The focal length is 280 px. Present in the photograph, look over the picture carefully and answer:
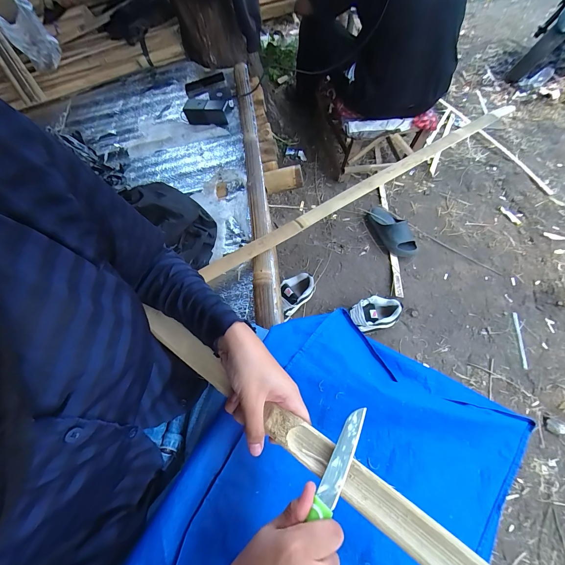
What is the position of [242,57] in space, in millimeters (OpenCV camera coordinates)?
(-162, -915, 1130)

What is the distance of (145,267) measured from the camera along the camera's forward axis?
34.1cm

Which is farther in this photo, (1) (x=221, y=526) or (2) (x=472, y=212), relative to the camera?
(2) (x=472, y=212)

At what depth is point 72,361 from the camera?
0.690ft

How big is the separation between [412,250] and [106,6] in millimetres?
1551

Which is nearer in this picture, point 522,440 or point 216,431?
point 216,431

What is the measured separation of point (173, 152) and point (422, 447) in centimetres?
101.5

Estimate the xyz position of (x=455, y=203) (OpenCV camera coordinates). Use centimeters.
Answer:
(83.8, -38.0, 134.8)

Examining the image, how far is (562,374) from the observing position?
3.224 ft

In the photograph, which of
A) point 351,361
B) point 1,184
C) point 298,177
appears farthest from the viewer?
point 298,177

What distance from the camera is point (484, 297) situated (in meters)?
1.14

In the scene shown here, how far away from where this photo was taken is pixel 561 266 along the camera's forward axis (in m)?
1.18

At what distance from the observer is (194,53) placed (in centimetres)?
106.6

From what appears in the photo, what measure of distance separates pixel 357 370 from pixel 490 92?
8.276ft

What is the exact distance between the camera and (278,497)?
32.8 cm

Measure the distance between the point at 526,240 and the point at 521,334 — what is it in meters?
0.47

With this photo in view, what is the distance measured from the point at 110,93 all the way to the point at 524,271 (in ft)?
6.13

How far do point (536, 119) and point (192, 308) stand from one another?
2.38m

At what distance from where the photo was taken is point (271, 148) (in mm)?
835

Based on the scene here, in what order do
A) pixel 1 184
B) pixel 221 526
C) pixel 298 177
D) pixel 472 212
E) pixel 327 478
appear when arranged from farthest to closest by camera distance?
pixel 472 212
pixel 298 177
pixel 221 526
pixel 327 478
pixel 1 184

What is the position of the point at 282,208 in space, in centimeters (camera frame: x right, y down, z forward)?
(-0.1, -35.9, 135.9)

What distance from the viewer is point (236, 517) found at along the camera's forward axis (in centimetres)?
30.5

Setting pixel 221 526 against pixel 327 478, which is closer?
pixel 327 478
